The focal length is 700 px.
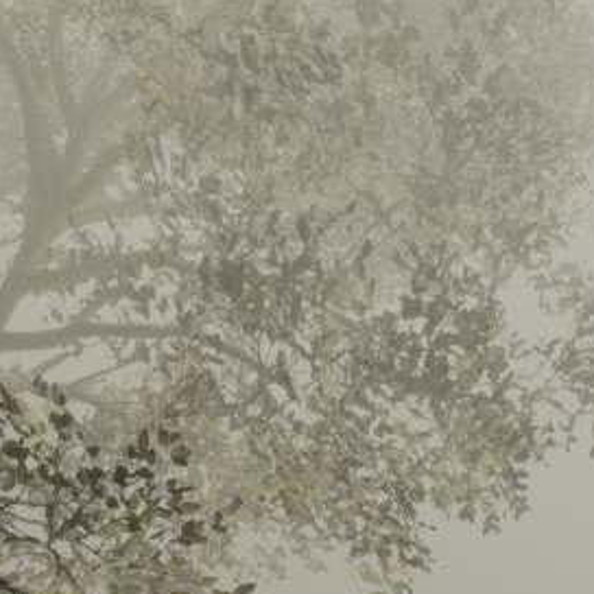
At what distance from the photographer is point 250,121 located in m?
8.99

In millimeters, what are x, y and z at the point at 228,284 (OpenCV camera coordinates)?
(-671, -43, 7676)

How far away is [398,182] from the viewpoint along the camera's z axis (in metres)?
12.1

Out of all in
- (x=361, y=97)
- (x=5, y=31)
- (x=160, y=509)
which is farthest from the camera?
(x=5, y=31)

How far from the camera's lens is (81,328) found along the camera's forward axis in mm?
10118

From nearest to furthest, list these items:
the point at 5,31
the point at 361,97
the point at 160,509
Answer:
the point at 160,509 → the point at 361,97 → the point at 5,31

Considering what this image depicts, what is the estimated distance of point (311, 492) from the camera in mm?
6924

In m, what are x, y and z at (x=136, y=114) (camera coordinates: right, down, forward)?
(-2.21, -2.44, 11.30)

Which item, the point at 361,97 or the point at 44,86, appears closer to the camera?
the point at 361,97

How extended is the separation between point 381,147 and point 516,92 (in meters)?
2.76

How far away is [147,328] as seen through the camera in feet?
32.0

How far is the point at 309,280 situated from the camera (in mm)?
8250

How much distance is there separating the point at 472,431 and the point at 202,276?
3.33 meters

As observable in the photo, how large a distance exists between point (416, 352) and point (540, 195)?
6.36ft

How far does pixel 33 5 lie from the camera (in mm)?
11372

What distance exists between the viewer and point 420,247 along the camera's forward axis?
832cm

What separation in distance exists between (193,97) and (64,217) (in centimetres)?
279

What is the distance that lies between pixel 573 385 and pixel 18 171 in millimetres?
11329

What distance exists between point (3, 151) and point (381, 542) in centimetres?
965

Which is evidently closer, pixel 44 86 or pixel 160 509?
pixel 160 509

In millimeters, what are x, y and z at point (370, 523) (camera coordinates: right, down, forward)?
(747, 2292, 6707)

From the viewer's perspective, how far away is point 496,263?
8870 millimetres
